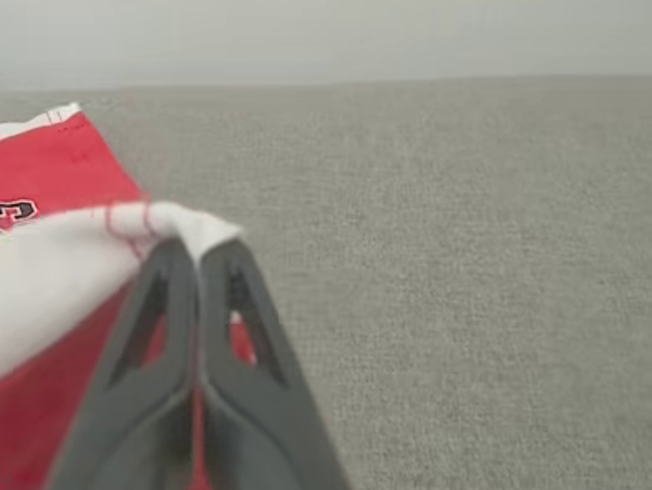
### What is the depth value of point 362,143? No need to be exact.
Approximately 436 mm

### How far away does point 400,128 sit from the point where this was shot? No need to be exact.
Approximately 449 mm

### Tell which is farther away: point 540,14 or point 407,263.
Point 540,14

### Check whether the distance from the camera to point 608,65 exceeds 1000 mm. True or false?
False

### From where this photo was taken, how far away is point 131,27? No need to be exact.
Approximately 566 mm

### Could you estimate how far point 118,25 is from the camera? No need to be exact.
Approximately 564 mm

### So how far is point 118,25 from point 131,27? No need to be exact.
Approximately 10 mm

